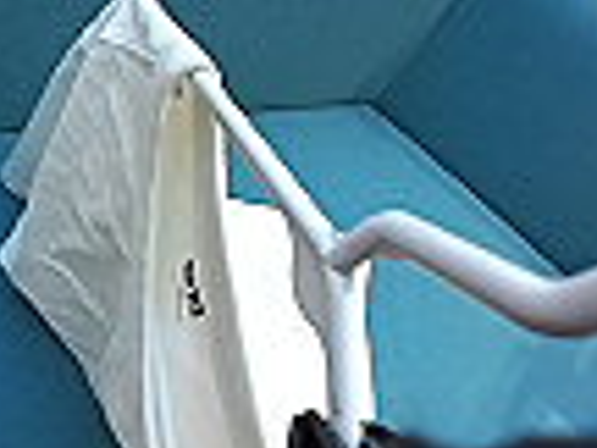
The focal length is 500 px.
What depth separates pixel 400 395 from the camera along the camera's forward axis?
580 mm

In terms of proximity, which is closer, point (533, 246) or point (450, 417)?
point (450, 417)

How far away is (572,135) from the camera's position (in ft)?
2.642

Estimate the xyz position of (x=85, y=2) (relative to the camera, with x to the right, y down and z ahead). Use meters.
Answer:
(-0.191, -0.199, 0.424)

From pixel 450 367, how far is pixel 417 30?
499mm

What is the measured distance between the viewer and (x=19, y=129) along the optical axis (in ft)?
1.569

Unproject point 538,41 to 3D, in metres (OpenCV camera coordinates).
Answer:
(0.346, -0.265, 0.767)

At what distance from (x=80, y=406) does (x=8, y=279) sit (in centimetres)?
12.5

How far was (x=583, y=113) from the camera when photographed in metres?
0.787

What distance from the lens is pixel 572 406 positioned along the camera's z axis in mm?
737

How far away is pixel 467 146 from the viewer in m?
0.869

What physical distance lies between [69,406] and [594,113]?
0.796 metres

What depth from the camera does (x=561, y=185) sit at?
84.3cm

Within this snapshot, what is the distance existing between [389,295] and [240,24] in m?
0.379

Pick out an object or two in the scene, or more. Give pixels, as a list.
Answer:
- white hanger (362,246)

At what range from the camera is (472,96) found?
2.726 feet

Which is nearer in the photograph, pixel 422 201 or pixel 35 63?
pixel 35 63

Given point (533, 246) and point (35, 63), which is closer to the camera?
point (35, 63)
